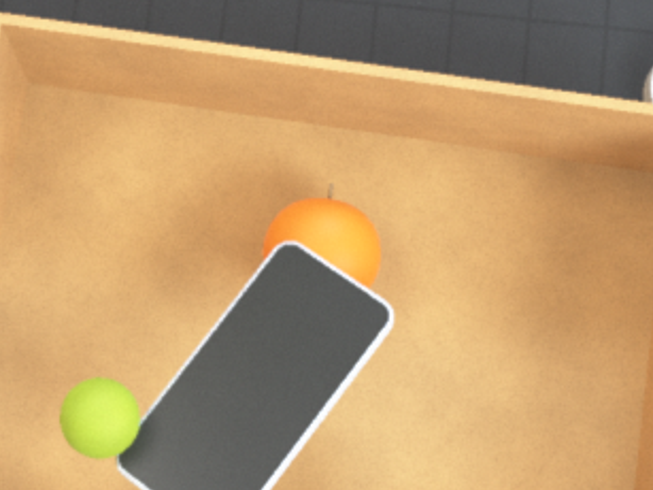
The estimated depth of the phone at (254, 390) from the camera is 0.868 m.
For the ball at (98, 418) versus the surface at (154, 290), closer to the camera is the ball at (98, 418).
The distance of the phone at (254, 390) from the ball at (98, 418) is about 0.089 m.
Seen from the camera, the surface at (326, 450) lies at a depth of 0.948 m.
The z-distance from the camera to the surface at (420, 431) is 0.953 m.
The surface at (537, 320) has a depth from the camera of 0.969 m.
The camera is separated from the surface at (317, 414) by 0.863 m.
